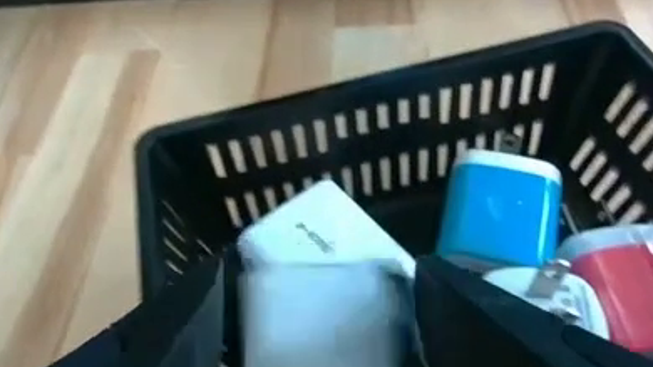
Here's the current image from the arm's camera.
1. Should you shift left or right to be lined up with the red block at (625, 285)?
Should be right.
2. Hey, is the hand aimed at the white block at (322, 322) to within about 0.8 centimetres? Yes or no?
no
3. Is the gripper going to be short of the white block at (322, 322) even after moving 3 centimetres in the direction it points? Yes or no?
no
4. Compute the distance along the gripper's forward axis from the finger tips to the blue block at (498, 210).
About 4.5 centimetres along the axis.
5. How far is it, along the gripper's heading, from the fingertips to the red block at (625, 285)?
2.2 centimetres in the pointing direction.
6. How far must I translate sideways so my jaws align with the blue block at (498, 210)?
5.1 centimetres to the right to line up with the blue block at (498, 210).
